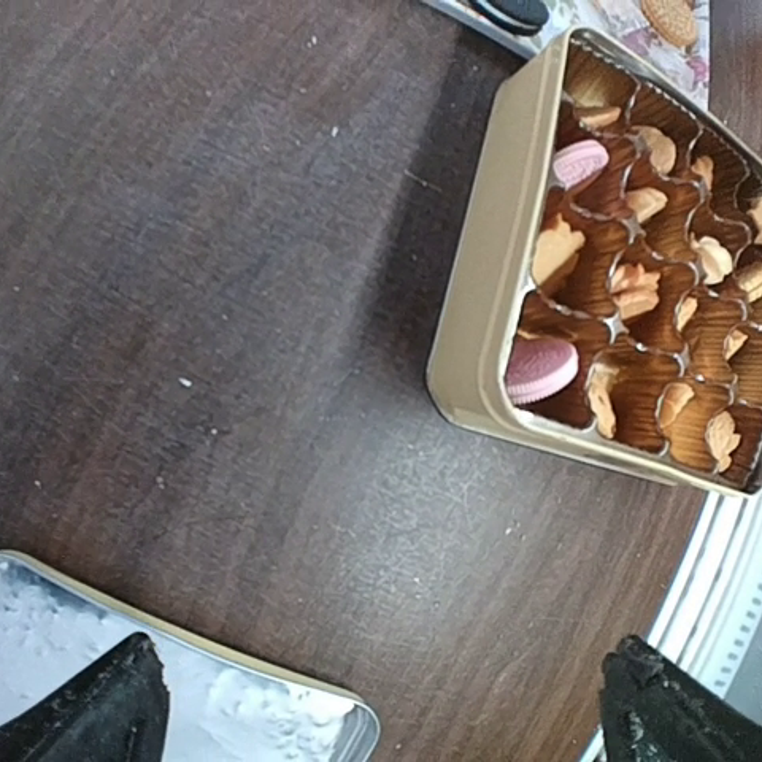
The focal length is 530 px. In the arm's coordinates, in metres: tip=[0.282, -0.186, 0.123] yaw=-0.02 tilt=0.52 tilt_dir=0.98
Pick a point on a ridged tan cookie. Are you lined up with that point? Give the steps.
Ridged tan cookie: pixel (673, 32)
Spot straight below the gripper: (297, 531)
Offset right in the picture: about 0.233 m
Offset up in the picture: about 0.298 m
Picture right, in the arm's axes = (cos(yaw), sin(yaw)) = (cos(-0.02), sin(-0.02)) = (1.000, -0.020)
Picture up, in the arm's axes = (-sin(yaw), cos(yaw)) = (0.020, 1.000)
Move = offset right * picture right + offset up * picture up = 0.233 * (1.000, -0.020) + 0.298 * (0.020, 1.000) = (0.239, 0.293) m
Target = tip + move = (0.282, -0.186) + (0.239, 0.293) = (0.521, 0.107) m
Distance to move = sqrt(0.239^2 + 0.293^2) = 0.378 m
Lined up (within 0.02 m)? 0.378 >= 0.02, so no
